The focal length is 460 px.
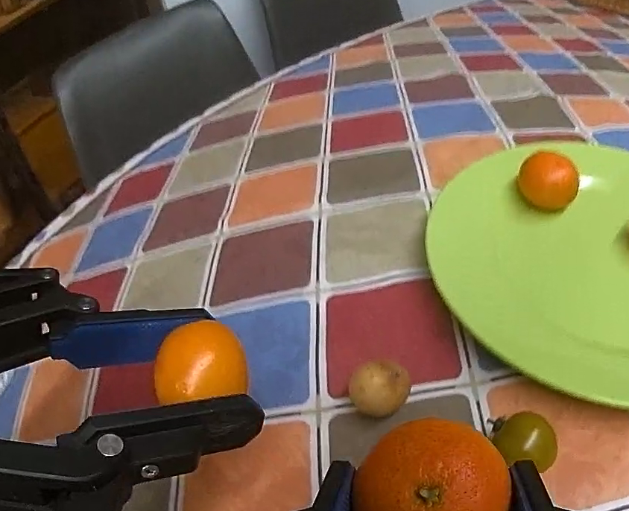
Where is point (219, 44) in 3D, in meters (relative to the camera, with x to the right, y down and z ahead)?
(-0.211, -0.427, 0.850)

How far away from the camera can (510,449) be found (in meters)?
0.154

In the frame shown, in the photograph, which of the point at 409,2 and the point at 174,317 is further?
the point at 409,2

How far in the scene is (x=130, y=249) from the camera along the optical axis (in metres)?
0.359

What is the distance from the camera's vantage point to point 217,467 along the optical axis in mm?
202

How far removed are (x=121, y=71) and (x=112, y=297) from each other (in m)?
0.643

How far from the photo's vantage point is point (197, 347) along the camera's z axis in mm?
141

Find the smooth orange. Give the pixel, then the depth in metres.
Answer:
(200,363), 0.138 metres

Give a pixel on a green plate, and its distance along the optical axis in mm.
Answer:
(612, 313), 203 mm

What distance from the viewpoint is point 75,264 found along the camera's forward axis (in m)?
0.373

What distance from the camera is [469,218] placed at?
263 millimetres

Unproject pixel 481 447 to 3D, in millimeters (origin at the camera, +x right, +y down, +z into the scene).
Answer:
(36, 42, 90)

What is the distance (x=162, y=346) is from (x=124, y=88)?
0.804m

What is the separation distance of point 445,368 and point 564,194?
0.136 metres

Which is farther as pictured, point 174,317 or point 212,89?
point 212,89

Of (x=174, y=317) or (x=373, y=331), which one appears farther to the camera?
(x=373, y=331)

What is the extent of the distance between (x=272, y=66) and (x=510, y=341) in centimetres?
107.1

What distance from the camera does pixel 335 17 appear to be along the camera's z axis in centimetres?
104.1

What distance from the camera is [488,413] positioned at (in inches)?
7.38
